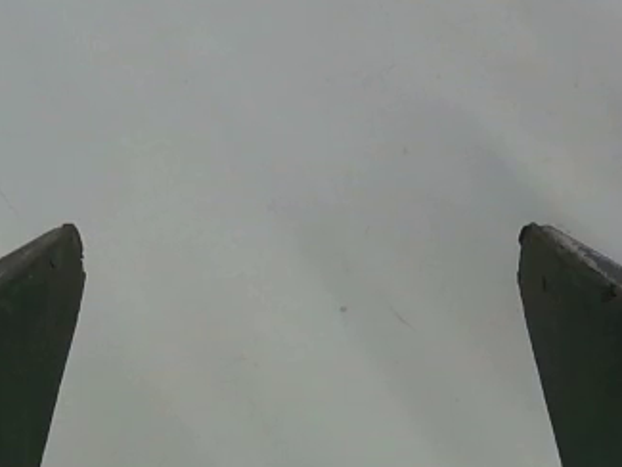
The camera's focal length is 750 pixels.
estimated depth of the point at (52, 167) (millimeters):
519
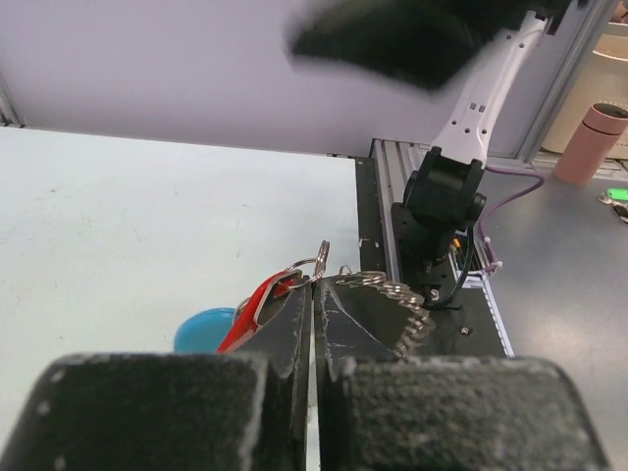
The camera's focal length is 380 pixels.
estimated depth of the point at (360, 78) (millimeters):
696
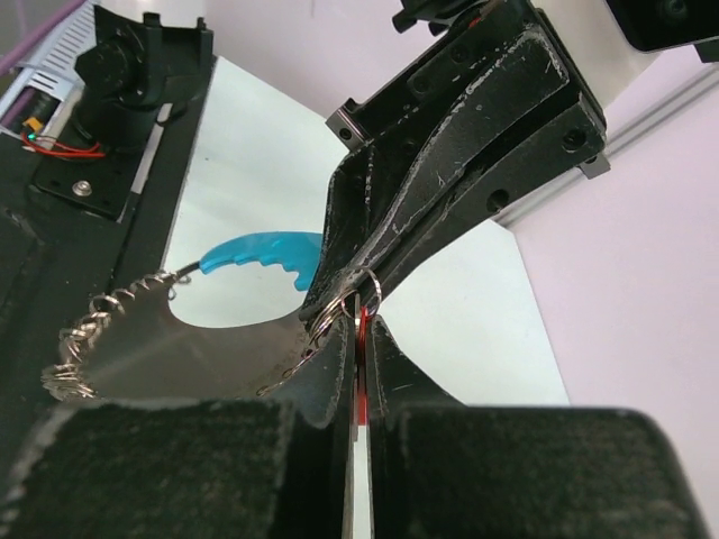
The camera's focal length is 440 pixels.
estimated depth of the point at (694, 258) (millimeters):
683
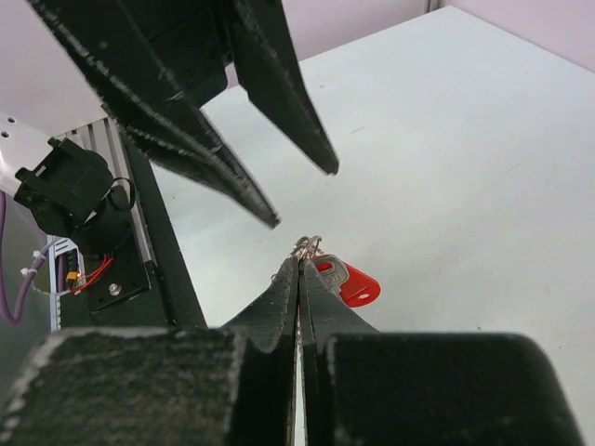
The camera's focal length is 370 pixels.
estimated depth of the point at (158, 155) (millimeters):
178
